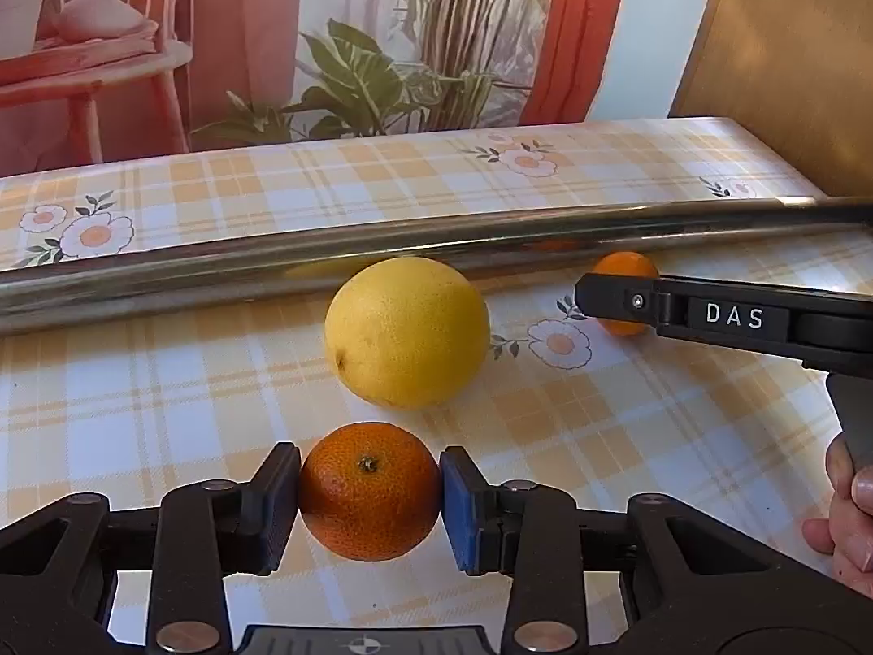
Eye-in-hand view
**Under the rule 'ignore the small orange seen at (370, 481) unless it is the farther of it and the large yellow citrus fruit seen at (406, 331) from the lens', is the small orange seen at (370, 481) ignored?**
yes

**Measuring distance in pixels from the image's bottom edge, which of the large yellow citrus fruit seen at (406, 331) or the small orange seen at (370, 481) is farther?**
the large yellow citrus fruit

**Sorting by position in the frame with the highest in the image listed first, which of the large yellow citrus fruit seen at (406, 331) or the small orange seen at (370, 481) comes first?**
the large yellow citrus fruit

